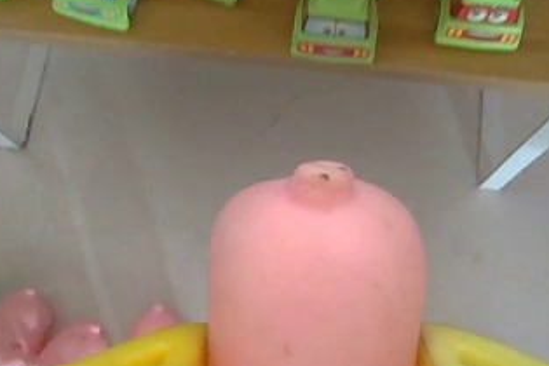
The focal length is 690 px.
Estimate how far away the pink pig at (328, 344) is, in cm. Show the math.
Physical span ~ 2.6 cm
Edges: (208, 344), (419, 344)
Span in pixels = 419 - 208 = 211 px
Distance from the camera = focal length * physical span / span in pixels = 690 * 2.6 / 211 = 8.5 cm
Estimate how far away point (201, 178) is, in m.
0.402
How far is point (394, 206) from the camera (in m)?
0.088
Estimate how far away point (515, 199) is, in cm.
39.5
